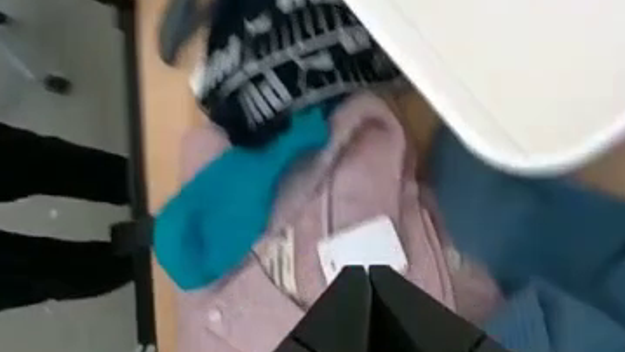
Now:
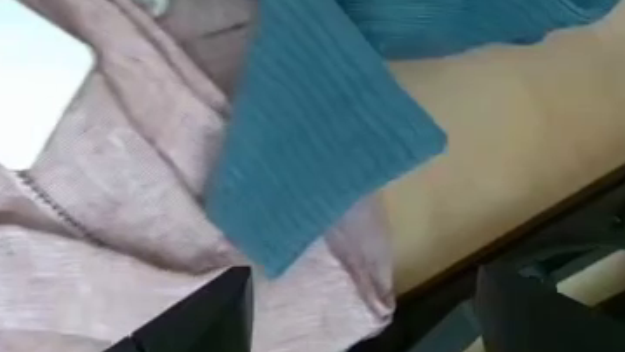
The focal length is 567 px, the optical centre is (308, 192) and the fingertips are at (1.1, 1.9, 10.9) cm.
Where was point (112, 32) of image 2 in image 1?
[423, 262]
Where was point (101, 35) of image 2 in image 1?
[417, 260]
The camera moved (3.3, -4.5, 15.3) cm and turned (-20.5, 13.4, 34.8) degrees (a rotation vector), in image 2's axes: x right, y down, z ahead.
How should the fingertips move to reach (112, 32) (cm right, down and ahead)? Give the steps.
Match in image 1: (423, 262)
Lens distortion: small
Without the rotation = (423, 262) rotated by (20.5, -13.4, -34.8) degrees = (255, 28)
Parallax in x = 255 - 112 = 143 px
Pixels from centre = 255 - 308 = -53 px
Depth = (focal length · move right - pixels from centre · move ahead) / parallax = (567 · 3.3 - (-53) · 15.3) / 143 = (1871.1 - (-810.9)) / 143 = 2682 / 143 = 18.8 cm
Right of the camera = (x - centre x) · depth / focal length = (112 - 308) · 18.8 / 567 = -6.5 cm
Down from the camera = (y - centre y) · depth / focal length = (32 - 192) · 18.8 / 567 = -5.3 cm
Offset = (right, down, depth) - fingertips = (-6.5, -5.3, 18.8) - (1.1, 1.9, 10.9) = (-7.6, -7.2, 7.9) cm
Is that point where the fingertips would close? no
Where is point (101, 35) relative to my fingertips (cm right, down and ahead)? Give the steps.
Match in image 1: (417, 260)
Lens distortion: small
Without the rotation = (417, 260) rotated by (20.5, -13.4, -34.8) degrees = (249, 30)
Parallax in x = 249 - 101 = 148 px
Pixels from centre = 249 - 308 = -59 px
Depth = (focal length · move right - pixels from centre · move ahead) / parallax = (567 · 3.3 - (-59) · 15.3) / 148 = (1871.1 - (-902.7)) / 148 = 2773.8 / 148 = 18.7 cm
Right of the camera = (x - centre x) · depth / focal length = (101 - 308) · 18.7 / 567 = -6.8 cm
Down from the camera = (y - centre y) · depth / focal length = (35 - 192) · 18.7 / 567 = -5.2 cm
Offset = (right, down, depth) - fingertips = (-6.8, -5.2, 18.7) - (1.1, 1.9, 10.9) = (-7.9, -7.1, 7.8) cm
Is that point where the fingertips would close? no
